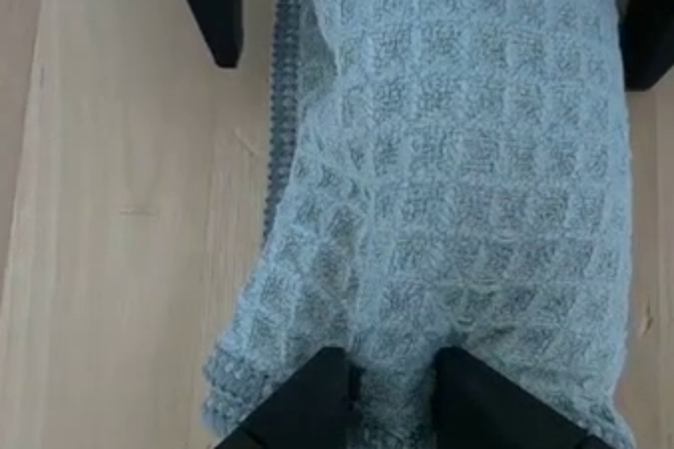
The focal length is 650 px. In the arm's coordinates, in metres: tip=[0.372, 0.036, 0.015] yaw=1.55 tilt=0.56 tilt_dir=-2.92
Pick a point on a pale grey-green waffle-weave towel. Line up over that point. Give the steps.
Pale grey-green waffle-weave towel: pixel (449, 212)
Where the gripper would land: (392, 378)
Offset right in the image ≈ 0.010 m
Offset up in the image ≈ 0.023 m
Image right, in the arm's axes = (cos(yaw), sin(yaw)) = (cos(1.55), sin(1.55)) = (0.021, 1.000)
Image up, in the arm's axes = (-sin(yaw), cos(yaw)) = (-1.000, 0.021)
Move = offset right × image right + offset up × image up = 0.010 × (0.021, 1.000) + 0.023 × (-1.000, 0.021) = (-0.023, 0.010) m
New position = tip + move = (0.372, 0.036) + (-0.023, 0.010) = (0.349, 0.046) m
Length of the move = √((-0.023)² + 0.010²) = 0.025 m
Lined up already (within 0.02 m)? 0.025 ≥ 0.02, so no
